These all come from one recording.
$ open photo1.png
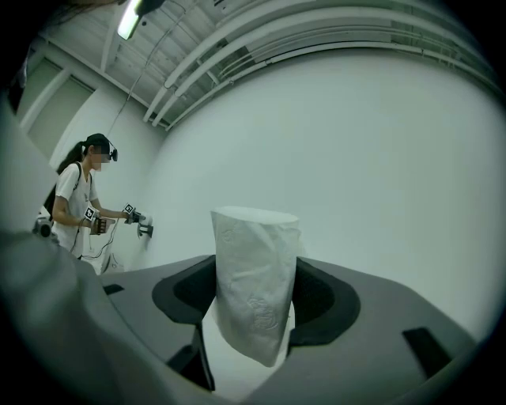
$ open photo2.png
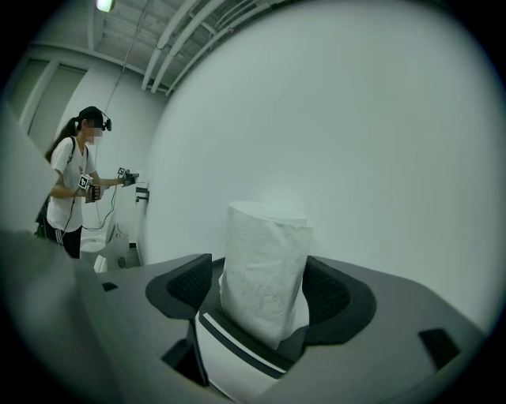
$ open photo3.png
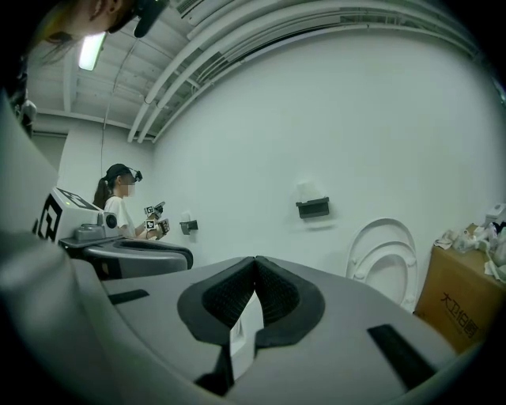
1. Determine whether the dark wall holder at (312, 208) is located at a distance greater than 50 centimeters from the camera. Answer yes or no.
Yes
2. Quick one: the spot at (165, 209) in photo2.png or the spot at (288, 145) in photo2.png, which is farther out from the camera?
spot at (165, 209) in photo2.png
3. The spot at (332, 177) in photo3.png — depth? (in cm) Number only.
57.8
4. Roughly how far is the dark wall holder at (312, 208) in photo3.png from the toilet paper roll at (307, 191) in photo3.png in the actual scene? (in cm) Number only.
9.9
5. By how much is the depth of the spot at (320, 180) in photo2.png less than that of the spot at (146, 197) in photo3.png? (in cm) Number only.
137.9
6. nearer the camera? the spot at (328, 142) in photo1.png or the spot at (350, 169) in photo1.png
spot at (350, 169) in photo1.png
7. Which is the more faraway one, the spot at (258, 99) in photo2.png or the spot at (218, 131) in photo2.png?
spot at (218, 131) in photo2.png
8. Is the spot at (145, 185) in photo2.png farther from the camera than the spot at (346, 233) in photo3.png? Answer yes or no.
Yes
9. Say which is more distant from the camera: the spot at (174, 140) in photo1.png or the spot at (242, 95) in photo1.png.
spot at (174, 140) in photo1.png
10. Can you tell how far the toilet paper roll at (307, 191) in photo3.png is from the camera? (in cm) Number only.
64.1
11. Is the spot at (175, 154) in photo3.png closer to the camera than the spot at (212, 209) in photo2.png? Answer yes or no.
No
